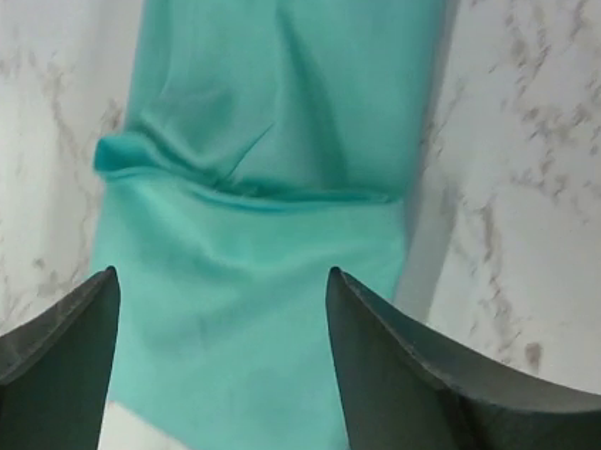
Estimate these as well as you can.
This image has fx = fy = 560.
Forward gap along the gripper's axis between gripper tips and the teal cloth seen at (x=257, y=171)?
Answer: 13.2 centimeters
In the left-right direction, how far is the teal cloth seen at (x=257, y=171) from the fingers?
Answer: right: 1.9 centimeters
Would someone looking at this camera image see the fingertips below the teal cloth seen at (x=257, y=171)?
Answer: yes
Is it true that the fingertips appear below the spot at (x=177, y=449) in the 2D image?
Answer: no
